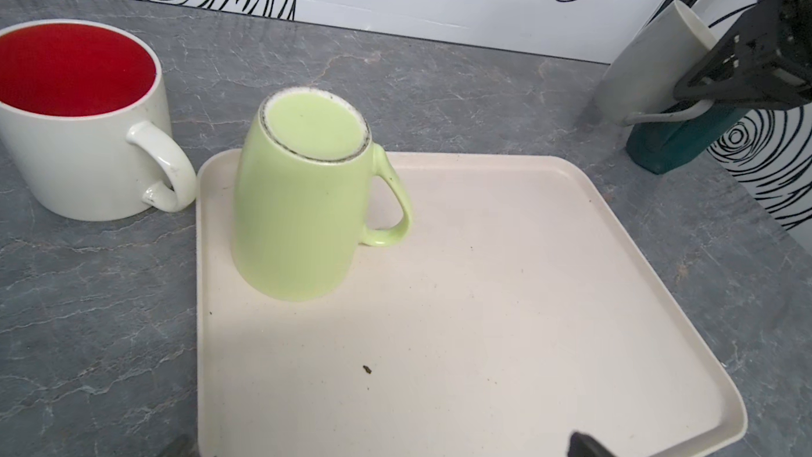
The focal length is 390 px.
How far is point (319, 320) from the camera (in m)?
0.253
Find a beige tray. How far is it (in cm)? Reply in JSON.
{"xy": [519, 332], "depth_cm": 29.2}
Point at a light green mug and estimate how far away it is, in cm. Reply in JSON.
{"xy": [310, 160], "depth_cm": 18.4}
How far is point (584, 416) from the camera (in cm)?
26.7
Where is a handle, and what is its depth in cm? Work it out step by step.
Position in the image: (147, 136)
Opposite edges: (151, 122), (175, 211)
Apparent size = √((175 − 151)² + (211 − 122)²) = 92 px
Real size ≈ 5.4 cm
Distance = focal length × real size / apparent size = 390 × 5.4 / 92 = 22.9 cm
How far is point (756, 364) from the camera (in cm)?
34.9
